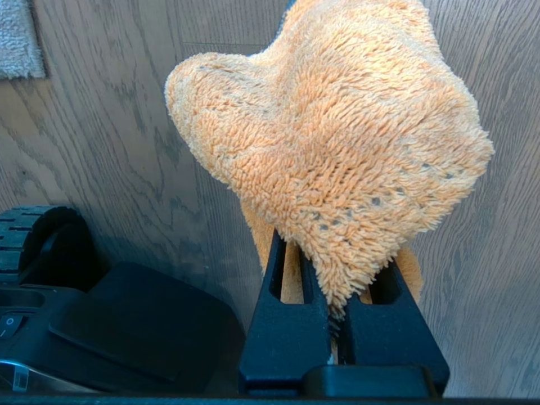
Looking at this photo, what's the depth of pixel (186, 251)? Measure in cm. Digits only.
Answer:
47.3
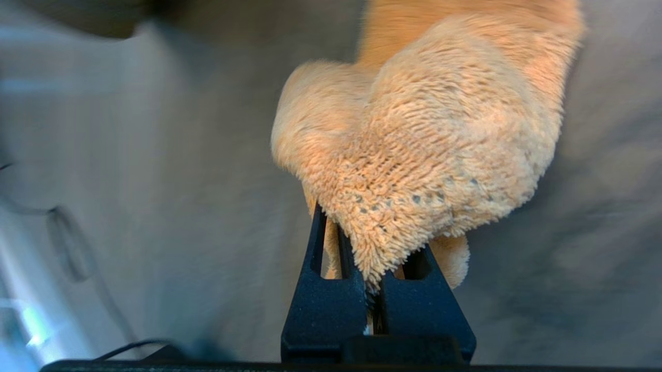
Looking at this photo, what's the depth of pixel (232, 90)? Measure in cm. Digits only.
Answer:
23.9
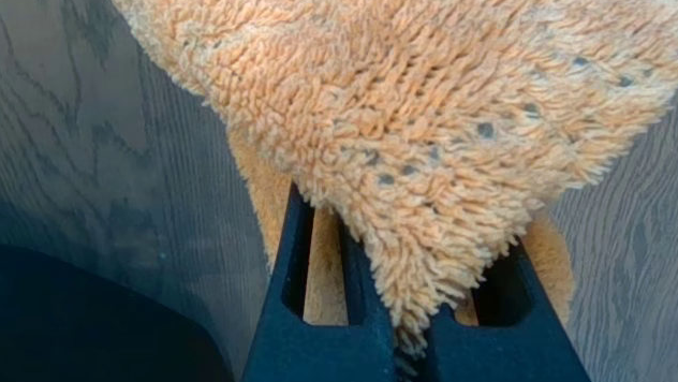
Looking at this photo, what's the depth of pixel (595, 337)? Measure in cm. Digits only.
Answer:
42.6
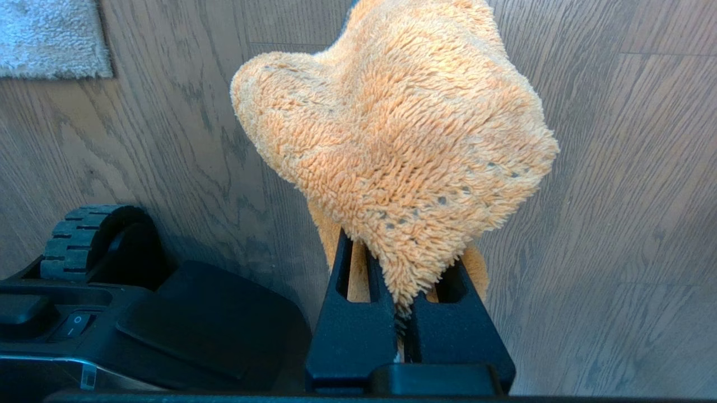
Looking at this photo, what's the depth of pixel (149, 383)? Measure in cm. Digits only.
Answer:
29.4
